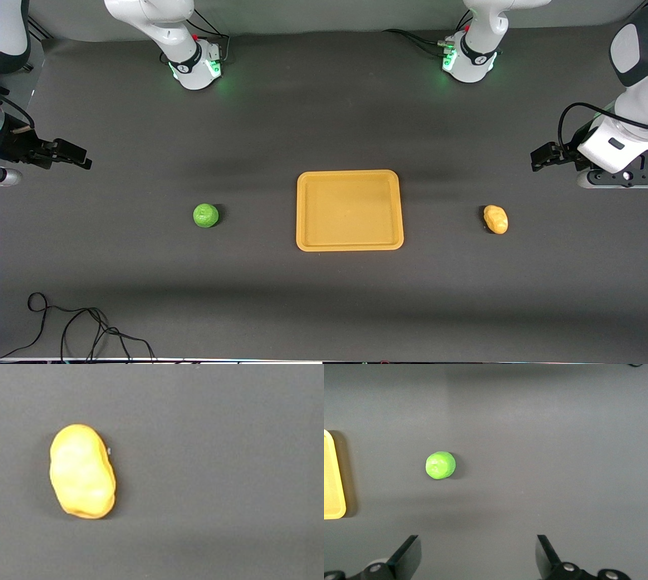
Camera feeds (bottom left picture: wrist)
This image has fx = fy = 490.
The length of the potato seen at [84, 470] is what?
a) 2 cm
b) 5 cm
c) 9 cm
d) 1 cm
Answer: c
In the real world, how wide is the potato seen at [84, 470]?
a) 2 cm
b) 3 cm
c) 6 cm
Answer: c
